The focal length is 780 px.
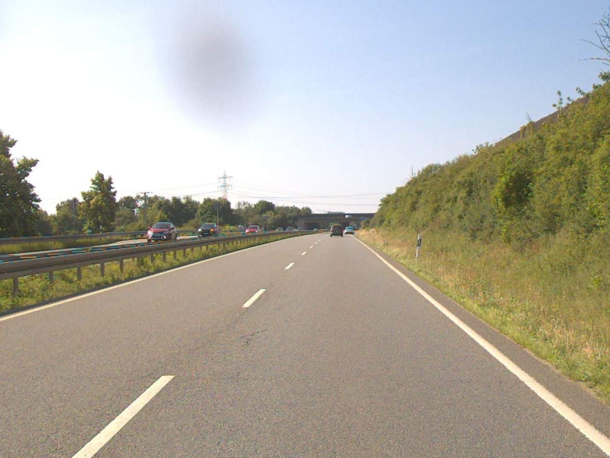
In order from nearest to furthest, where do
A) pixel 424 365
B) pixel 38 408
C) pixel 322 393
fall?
1. pixel 38 408
2. pixel 322 393
3. pixel 424 365

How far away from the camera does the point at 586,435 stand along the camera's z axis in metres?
5.64

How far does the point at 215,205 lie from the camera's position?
52.5m

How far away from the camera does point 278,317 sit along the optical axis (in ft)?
41.4

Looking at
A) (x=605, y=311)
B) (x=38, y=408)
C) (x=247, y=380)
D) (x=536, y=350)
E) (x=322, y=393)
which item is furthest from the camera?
(x=605, y=311)

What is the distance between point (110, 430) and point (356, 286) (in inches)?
522

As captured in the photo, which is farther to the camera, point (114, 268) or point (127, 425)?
point (114, 268)

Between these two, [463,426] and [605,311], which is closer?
[463,426]

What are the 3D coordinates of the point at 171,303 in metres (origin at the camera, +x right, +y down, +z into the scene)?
(-2.56, 1.37, 15.16)

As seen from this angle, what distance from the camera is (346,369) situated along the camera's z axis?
26.7 ft

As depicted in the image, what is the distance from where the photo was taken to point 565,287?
653 inches

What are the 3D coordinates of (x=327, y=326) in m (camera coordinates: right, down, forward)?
(0.34, 1.37, 11.48)

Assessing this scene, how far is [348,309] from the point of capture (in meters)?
13.9

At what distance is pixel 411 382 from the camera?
743 cm

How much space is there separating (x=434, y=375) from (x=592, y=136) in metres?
17.1

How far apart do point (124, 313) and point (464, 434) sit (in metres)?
8.78

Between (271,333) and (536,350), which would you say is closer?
(536,350)

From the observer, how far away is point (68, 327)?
11610mm

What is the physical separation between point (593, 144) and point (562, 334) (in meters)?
15.2

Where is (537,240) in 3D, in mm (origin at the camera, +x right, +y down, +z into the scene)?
(7684, 371, 25229)

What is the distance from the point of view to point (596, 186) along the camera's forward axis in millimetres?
20413

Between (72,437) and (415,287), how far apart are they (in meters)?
13.6

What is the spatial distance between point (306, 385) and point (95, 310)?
7532 millimetres
